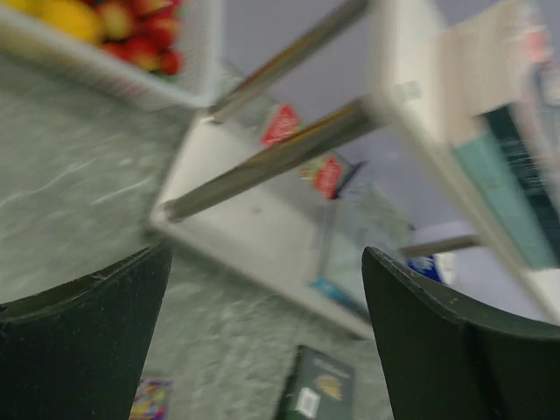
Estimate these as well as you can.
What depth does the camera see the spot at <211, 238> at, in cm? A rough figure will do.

42

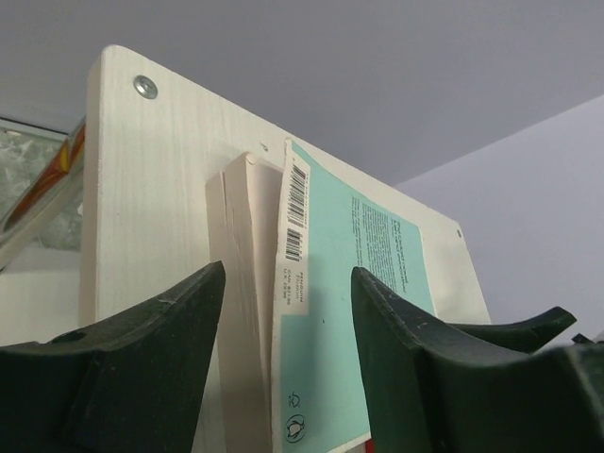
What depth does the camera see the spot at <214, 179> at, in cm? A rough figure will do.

18

